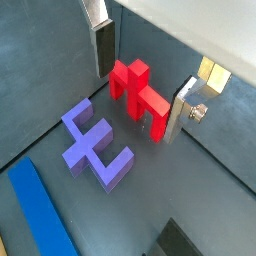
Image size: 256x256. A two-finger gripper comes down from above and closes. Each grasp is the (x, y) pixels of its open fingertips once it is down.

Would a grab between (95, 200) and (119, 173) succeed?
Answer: No

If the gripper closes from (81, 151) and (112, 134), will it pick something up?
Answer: No

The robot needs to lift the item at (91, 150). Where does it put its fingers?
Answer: [[89, 128], [106, 158]]

